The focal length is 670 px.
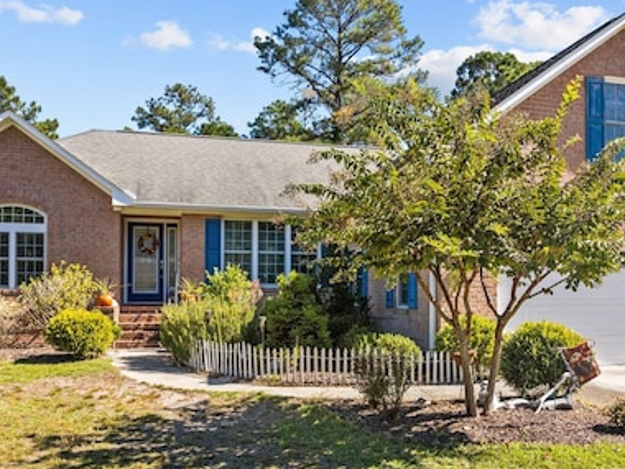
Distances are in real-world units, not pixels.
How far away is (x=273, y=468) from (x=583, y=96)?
10.5 metres

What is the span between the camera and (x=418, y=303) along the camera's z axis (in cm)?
1344

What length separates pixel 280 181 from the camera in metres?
19.3

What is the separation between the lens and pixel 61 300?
50.8 ft

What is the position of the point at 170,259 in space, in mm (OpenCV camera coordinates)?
(-3902, 690, 18591)

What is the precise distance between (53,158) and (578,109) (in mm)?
12347

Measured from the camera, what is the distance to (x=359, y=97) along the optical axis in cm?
916

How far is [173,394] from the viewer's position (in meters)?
10.2

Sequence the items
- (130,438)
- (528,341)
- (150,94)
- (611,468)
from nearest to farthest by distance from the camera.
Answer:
(611,468)
(130,438)
(528,341)
(150,94)

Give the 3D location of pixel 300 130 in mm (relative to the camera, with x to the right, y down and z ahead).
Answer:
(-685, -6100, 39562)

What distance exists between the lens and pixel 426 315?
1280cm

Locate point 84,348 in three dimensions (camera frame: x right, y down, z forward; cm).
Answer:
(-448, 225, 1334)

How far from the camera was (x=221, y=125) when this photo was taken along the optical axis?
45.3 metres

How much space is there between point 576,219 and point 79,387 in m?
7.89

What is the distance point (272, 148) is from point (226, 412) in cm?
1396

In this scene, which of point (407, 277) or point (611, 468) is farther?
point (407, 277)

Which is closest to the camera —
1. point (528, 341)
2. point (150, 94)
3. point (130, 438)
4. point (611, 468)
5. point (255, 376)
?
point (611, 468)

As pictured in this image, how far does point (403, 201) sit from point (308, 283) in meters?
6.51

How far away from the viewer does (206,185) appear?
18.4 metres

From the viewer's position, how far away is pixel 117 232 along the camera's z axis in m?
17.1

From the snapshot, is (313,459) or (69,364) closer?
(313,459)

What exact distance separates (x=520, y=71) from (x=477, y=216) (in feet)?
118

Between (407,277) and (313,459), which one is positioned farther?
(407,277)
